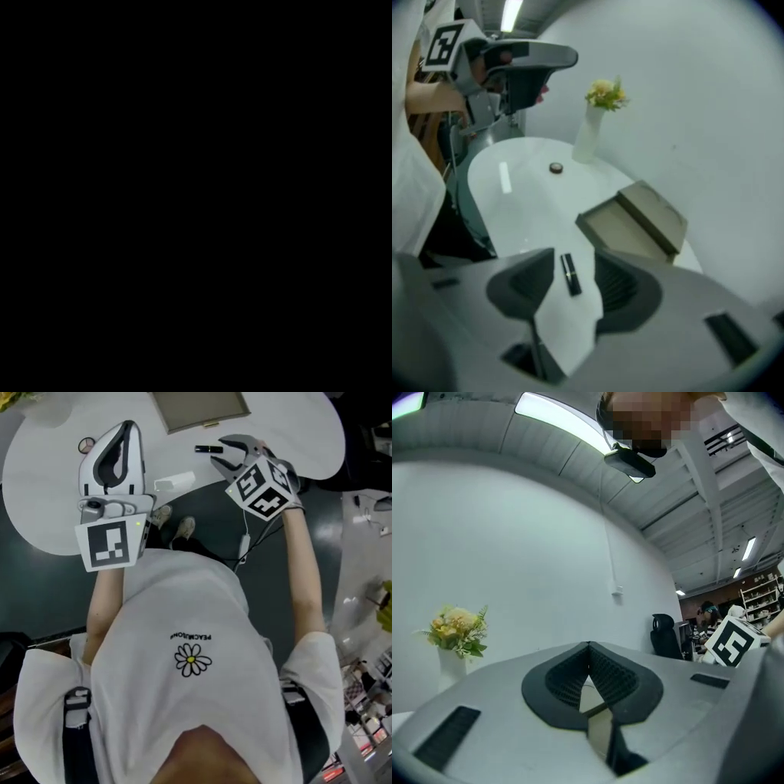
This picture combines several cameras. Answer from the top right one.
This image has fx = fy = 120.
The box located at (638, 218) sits 0.327 m from the camera.
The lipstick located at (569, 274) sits 0.173 m from the camera.
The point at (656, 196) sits 0.400 m from the camera.
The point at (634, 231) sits 0.303 m from the camera.
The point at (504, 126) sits 2.637 m from the camera.
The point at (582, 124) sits 0.407 m from the camera.
